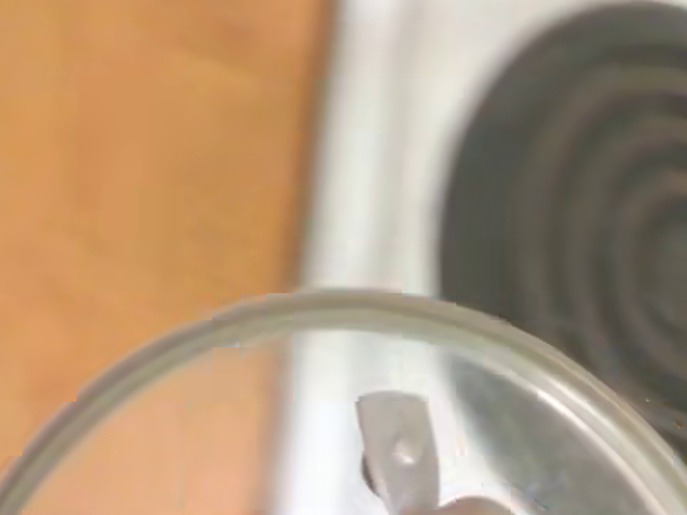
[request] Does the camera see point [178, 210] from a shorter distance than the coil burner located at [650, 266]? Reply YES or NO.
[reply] YES
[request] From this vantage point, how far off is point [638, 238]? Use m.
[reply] 0.339 metres or so.
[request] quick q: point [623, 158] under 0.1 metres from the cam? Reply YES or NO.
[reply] NO
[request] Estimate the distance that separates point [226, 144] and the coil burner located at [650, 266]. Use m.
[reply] They're about 0.146 metres apart.
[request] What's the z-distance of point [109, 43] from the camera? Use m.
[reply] About 0.282 metres.
